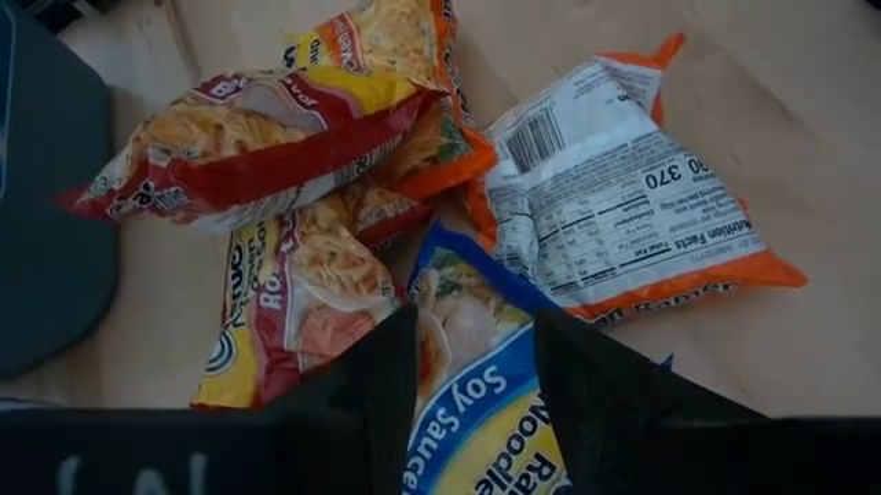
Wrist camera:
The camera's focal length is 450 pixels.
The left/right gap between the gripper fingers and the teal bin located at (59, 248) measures twenty-three centimetres to the left.
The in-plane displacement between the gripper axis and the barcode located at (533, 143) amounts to three centimetres to the right and three centimetres up.
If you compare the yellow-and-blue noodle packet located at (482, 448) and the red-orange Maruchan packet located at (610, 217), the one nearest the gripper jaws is the yellow-and-blue noodle packet.
